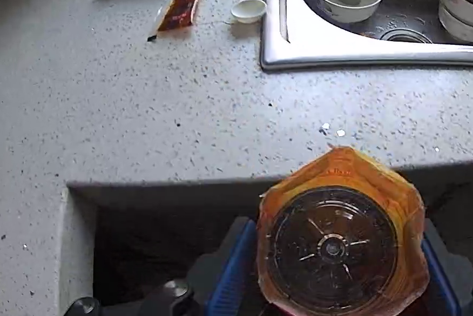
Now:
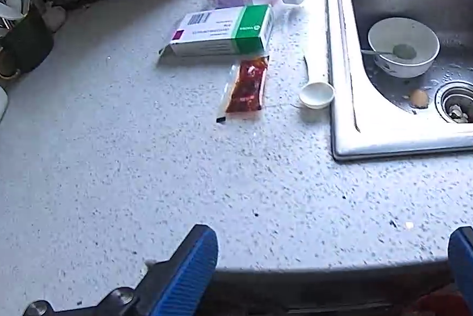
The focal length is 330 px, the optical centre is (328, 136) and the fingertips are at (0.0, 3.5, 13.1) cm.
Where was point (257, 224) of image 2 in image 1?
[178, 135]
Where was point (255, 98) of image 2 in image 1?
[186, 16]
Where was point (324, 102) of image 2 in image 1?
[255, 16]
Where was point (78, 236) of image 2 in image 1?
[7, 167]
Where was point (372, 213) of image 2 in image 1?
[300, 121]
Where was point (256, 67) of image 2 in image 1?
out of view
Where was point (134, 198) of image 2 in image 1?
[61, 121]
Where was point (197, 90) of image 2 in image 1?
[133, 15]
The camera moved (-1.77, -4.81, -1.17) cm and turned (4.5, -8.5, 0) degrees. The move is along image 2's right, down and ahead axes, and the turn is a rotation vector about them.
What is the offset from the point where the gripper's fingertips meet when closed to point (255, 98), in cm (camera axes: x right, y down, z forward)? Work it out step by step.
Match in image 1: (186, 16)
Lens distortion: too large to triangulate
Depth ≈ 28.4 cm
Right of the camera ≈ -6.5 cm
Down from the camera ≈ -3.3 cm
Offset = (right, down, depth) − fingertips = (-6.5, -3.3, 28.4) − (0.0, 3.5, 13.1) = (-6.5, -6.8, 15.3) cm
Would closing now pinch that exact spot? no
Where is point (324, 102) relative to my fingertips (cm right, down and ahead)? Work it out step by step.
Match in image 1: (255, 16)
Lens distortion: too large to triangulate
Depth ≈ 27.5 cm
Right of the camera = (x − centre x) × depth ÷ focal length = (324 − 328) × 27.5 ÷ 330 = -0.3 cm
Down from the camera = (y − centre y) × depth ÷ focal length = (102 − 136) × 27.5 ÷ 330 = -2.8 cm
Offset = (right, down, depth) − fingertips = (-0.3, -2.8, 27.5) − (0.0, 3.5, 13.1) = (-0.3, -6.3, 14.4) cm
Would closing now pinch that exact spot? no
